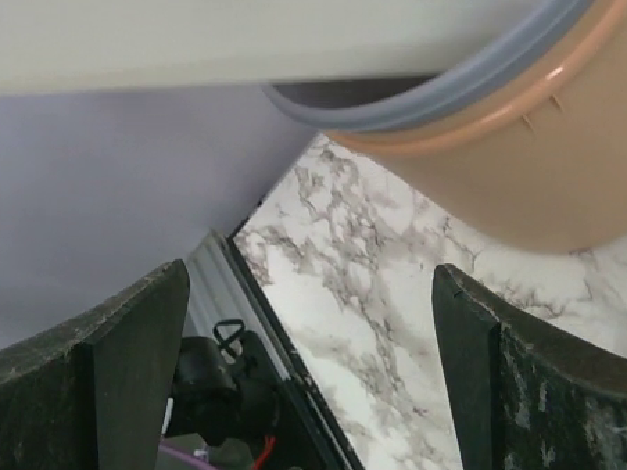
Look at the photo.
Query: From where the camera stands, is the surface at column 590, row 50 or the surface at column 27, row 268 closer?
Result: The surface at column 590, row 50.
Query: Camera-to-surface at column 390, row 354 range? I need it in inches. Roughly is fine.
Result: 21 in.
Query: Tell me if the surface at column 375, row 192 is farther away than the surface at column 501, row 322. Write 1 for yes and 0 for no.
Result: 1
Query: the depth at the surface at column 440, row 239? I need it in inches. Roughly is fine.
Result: 21 in.
